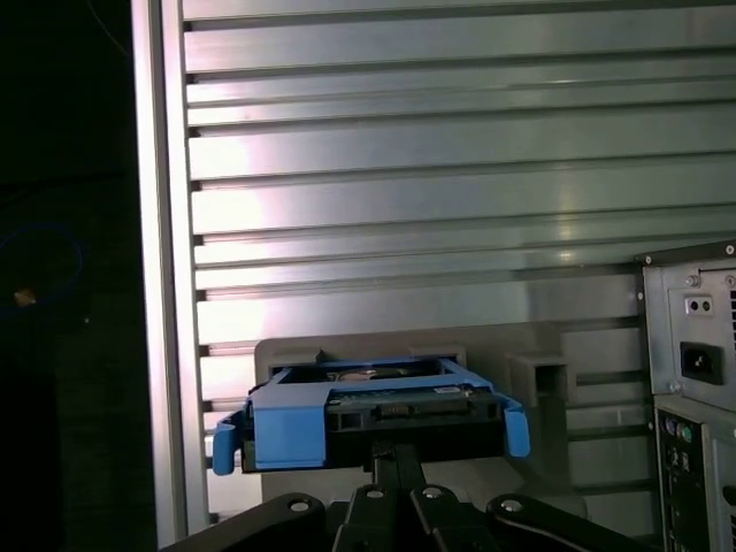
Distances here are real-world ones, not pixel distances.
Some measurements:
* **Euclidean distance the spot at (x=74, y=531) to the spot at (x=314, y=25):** 50.6 inches
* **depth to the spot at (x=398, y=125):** 13.1 inches
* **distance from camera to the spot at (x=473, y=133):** 13.1 inches
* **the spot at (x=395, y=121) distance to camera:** 13.1 inches
